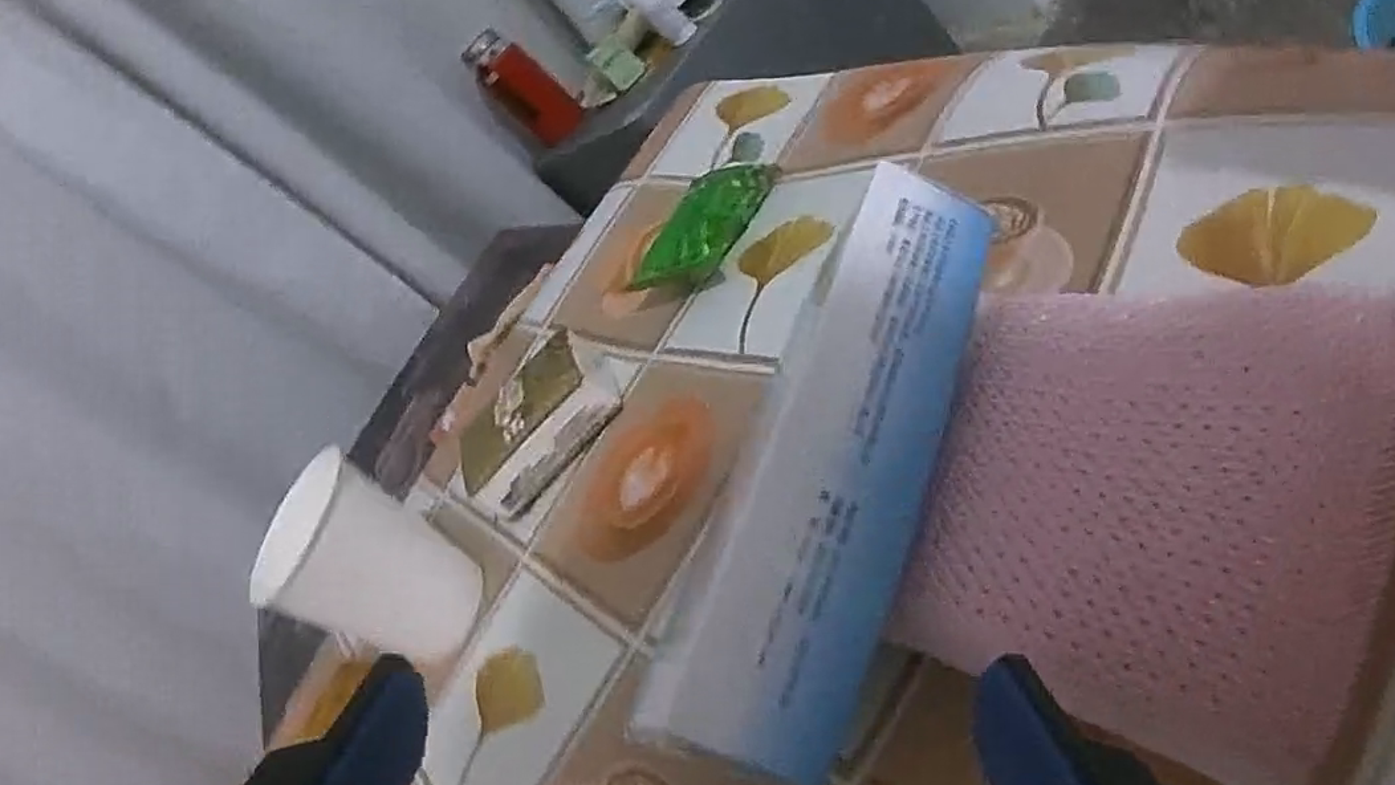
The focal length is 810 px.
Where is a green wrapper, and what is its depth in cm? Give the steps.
Location: (707, 223)
Endpoints: (660, 289), (746, 162)
Span in the image = sqrt((746 - 660)^2 + (289 - 162)^2) = 153 px
Actual span ≈ 6.7 cm
Depth = focal length * actual span / span in the image = 810 * 6.7 / 153 = 35.5 cm
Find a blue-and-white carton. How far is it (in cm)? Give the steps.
Location: (840, 485)
Endpoints: (750, 444), (922, 507)
Span in the image = sqrt((922 - 750)^2 + (507 - 444)^2) = 183 px
Actual span ≈ 3.2 cm
Depth = focal length * actual span / span in the image = 810 * 3.2 / 183 = 14.2 cm
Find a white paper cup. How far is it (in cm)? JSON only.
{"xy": [373, 574], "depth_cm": 30.3}
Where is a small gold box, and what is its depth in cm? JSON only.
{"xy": [541, 415], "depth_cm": 32.3}
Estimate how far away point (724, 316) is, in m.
0.297
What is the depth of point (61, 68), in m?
0.661
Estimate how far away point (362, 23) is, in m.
0.867
